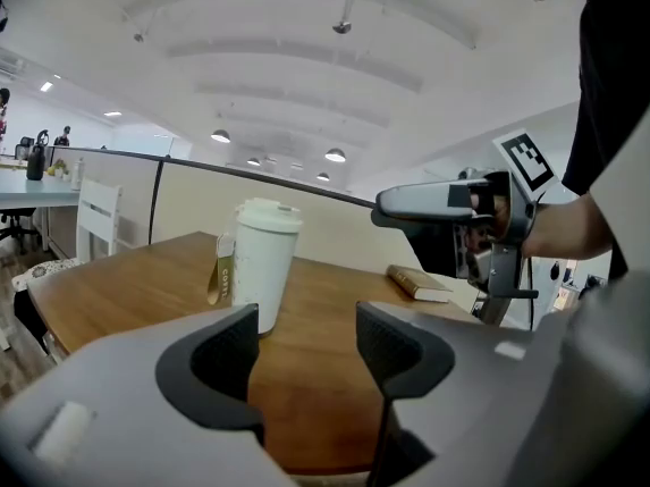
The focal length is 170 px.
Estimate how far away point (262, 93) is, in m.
3.562
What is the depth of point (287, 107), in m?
3.955
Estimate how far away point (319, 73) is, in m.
2.810
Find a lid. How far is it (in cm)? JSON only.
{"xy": [258, 213], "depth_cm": 18.8}
